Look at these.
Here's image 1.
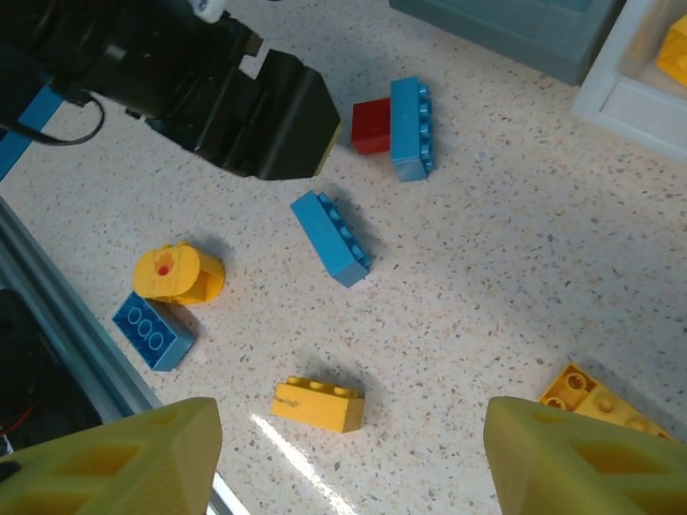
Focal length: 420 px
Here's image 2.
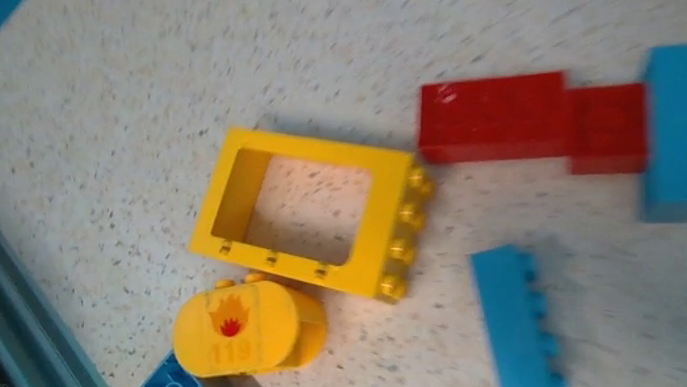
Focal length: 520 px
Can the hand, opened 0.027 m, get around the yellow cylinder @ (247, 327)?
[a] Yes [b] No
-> [b] No
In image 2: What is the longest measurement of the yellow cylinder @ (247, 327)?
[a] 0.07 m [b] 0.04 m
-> [a] 0.07 m
